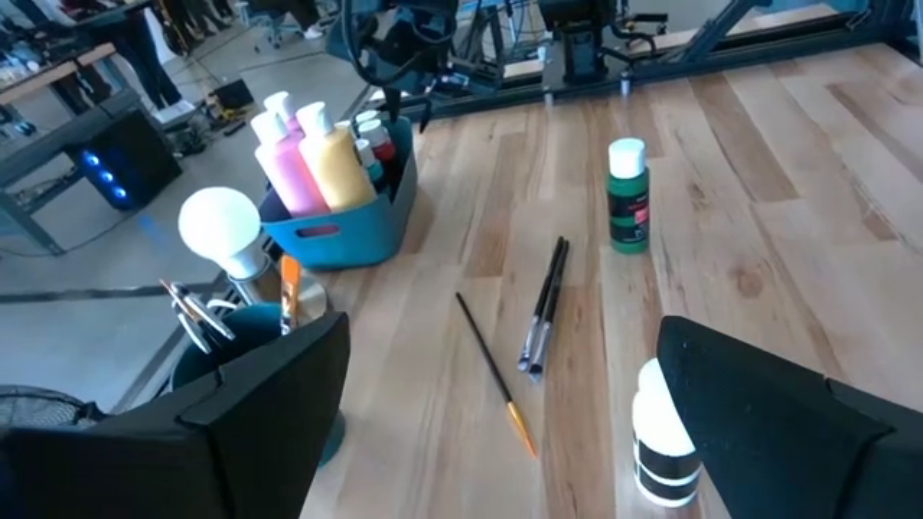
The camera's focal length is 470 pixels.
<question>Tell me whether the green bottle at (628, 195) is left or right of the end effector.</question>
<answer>right</answer>
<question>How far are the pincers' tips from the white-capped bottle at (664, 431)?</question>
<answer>14.6 cm</answer>
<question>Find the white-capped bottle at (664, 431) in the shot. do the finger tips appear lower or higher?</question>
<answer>higher</answer>
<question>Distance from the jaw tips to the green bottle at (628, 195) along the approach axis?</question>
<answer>27.6 cm</answer>
